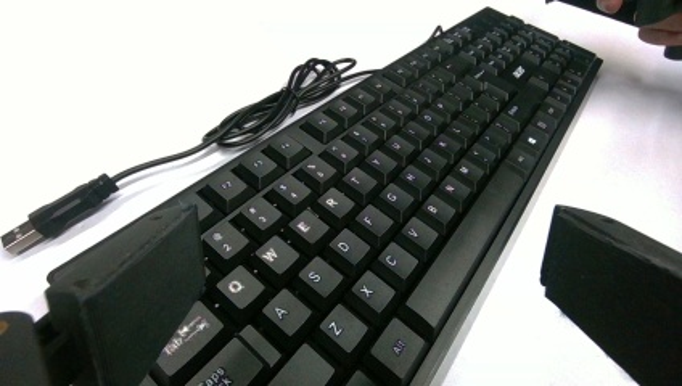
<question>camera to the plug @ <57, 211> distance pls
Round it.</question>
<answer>15 centimetres.</answer>
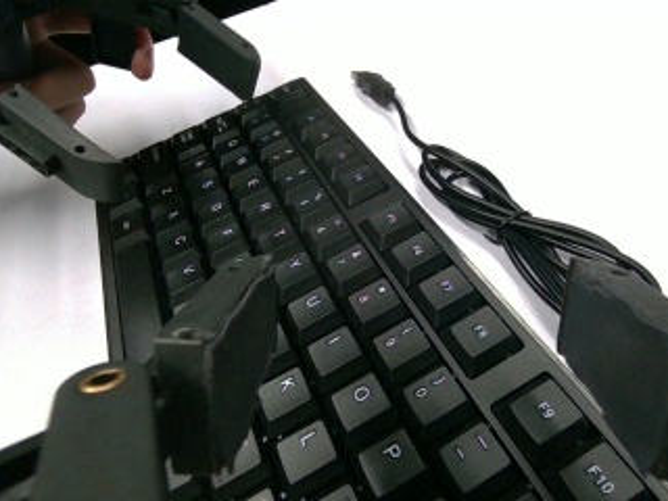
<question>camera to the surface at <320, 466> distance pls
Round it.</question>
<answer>12 centimetres.</answer>
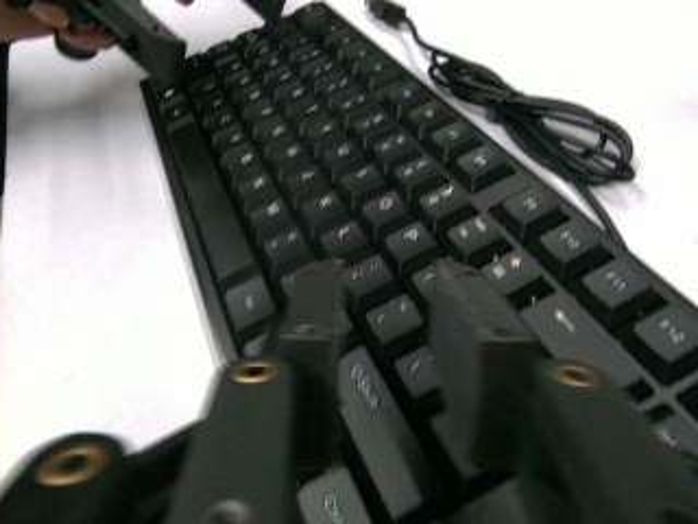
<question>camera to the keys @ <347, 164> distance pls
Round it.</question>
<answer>19 centimetres.</answer>
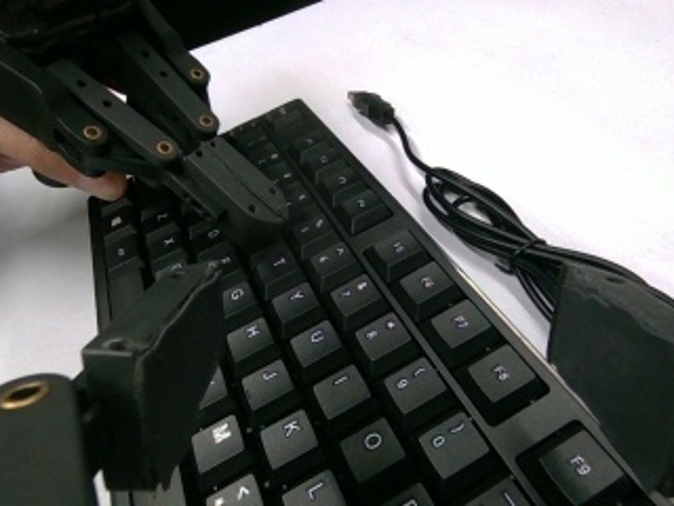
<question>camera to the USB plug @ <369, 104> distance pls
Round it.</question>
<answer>26 centimetres.</answer>
